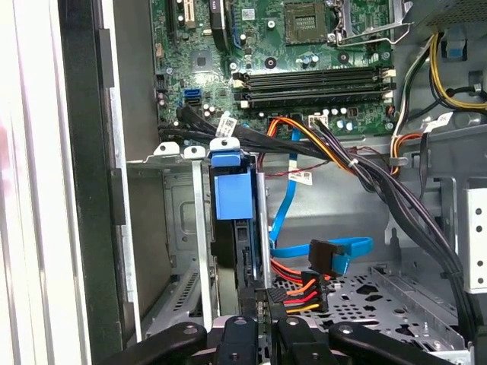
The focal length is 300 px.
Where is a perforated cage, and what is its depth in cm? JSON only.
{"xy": [457, 11], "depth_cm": 25.7}
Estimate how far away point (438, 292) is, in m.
0.259
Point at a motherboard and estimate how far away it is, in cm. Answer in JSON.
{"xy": [253, 60], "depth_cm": 31.3}
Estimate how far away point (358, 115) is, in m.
0.311
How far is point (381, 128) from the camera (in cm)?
31.3
